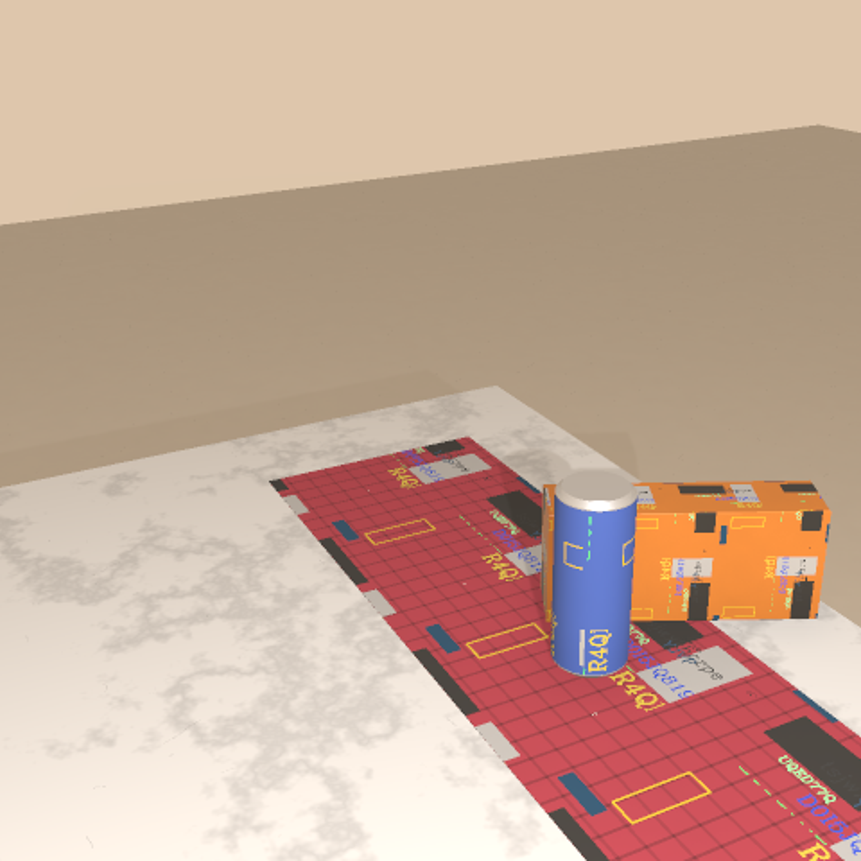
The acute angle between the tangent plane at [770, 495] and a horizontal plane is 0 deg.
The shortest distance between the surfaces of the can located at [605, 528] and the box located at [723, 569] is 2 cm.
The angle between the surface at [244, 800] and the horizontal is 0 deg.
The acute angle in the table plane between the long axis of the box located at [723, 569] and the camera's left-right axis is 0 deg.
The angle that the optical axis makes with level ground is 24 deg.
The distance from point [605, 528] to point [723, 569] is 14 cm.
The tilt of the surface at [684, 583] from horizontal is 90 deg.
